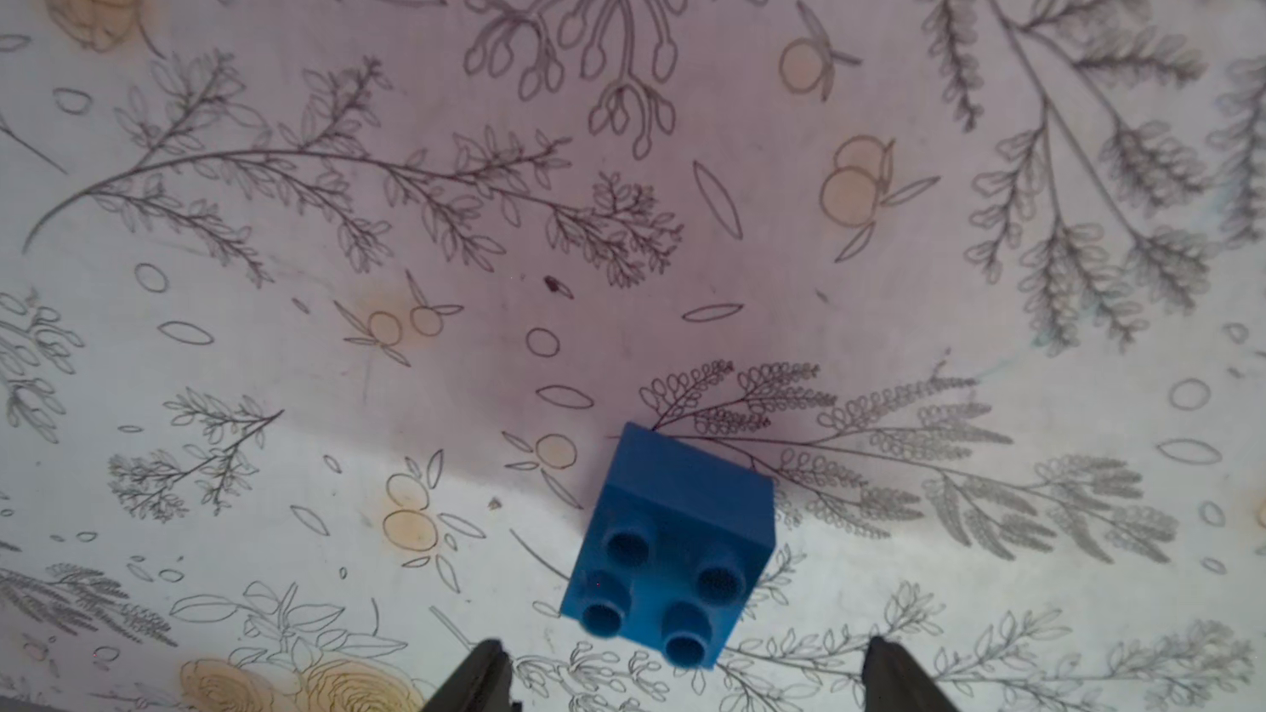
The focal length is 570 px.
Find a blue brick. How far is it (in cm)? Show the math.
Position in the image: (678, 536)
Opposite edges: (591, 520), (755, 583)
Apparent size = √((755 − 591)² + (583 − 520)²) = 176 px
Actual size ≈ 2.9 cm
Distance from the camera = focal length × actual size / apparent size = 570 × 2.9 / 176 = 9.4 cm
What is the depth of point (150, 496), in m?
0.126
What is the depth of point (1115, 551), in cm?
10.6
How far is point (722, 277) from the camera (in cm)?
9.4
